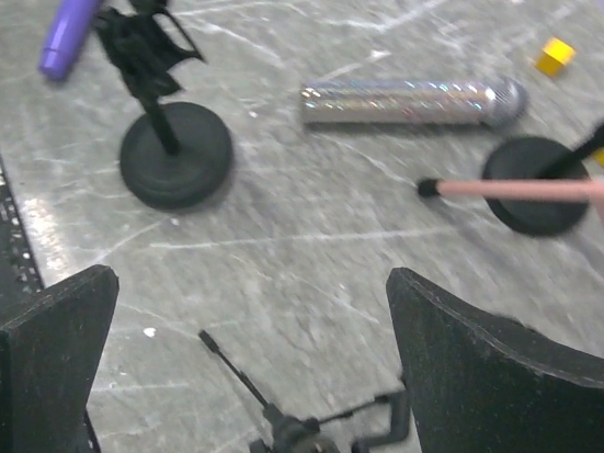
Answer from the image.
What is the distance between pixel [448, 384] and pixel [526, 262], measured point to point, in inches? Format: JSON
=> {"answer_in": 16.8}
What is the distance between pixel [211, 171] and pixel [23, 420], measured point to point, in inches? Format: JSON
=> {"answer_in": 15.1}
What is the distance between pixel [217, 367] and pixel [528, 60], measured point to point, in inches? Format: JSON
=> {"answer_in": 19.1}
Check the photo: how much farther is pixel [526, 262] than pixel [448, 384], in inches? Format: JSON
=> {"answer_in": 15.0}
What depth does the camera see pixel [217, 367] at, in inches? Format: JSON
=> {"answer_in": 16.5}
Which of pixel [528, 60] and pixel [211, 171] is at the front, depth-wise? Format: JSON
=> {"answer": "pixel [211, 171]"}
